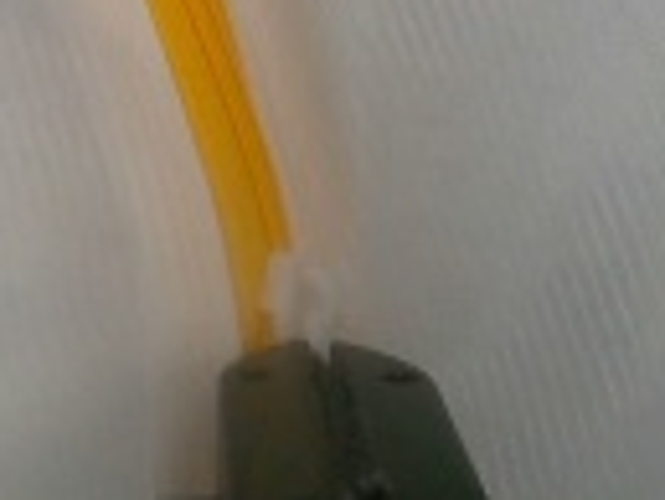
<question>Is point 54,54 or is point 554,332 the farther one from the camera?</question>
<answer>point 554,332</answer>
<question>Work out how far point 85,445 is from the camera's viewpoint.</question>
<answer>4.0 inches</answer>
<question>I need to know which of point 466,244 and point 224,404 is farther from the camera.</question>
<answer>point 466,244</answer>
<question>what is distance of point 2,322 to the camera</question>
<answer>4.0 inches</answer>
